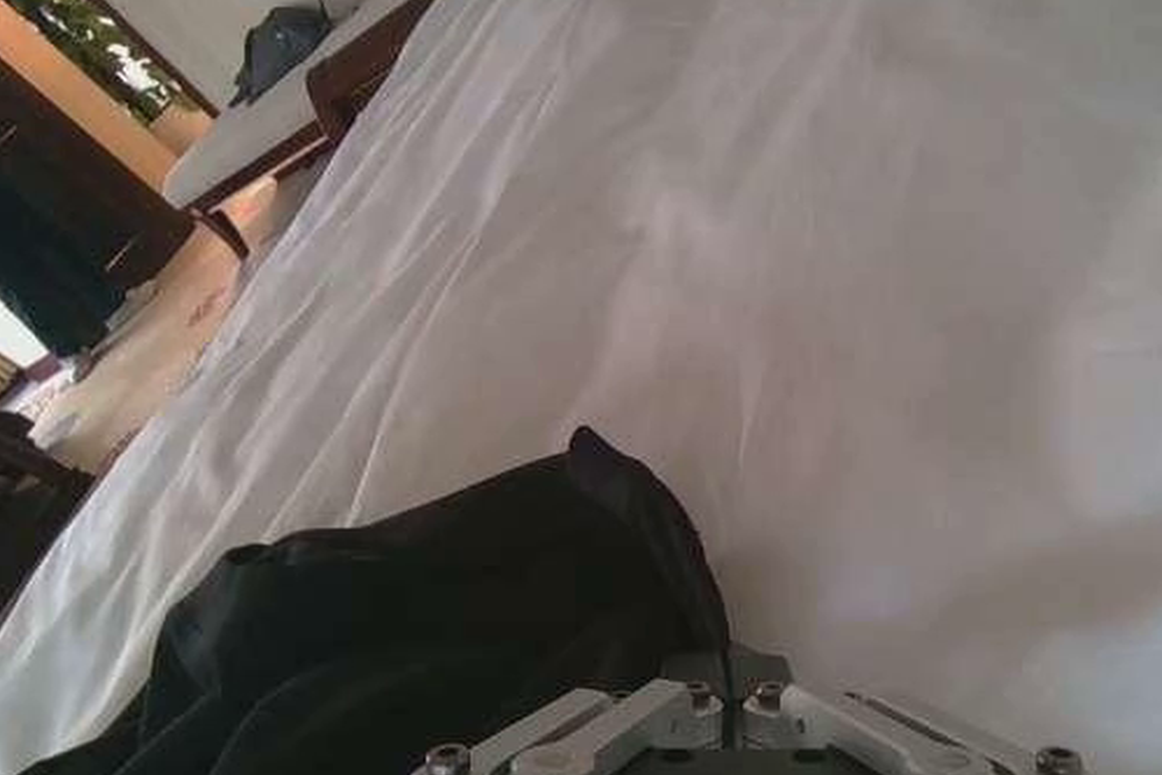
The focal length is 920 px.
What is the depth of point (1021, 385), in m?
0.225
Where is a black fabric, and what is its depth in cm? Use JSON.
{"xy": [292, 33], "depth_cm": 321.8}
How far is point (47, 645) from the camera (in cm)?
46.6
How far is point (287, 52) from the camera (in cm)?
322.5
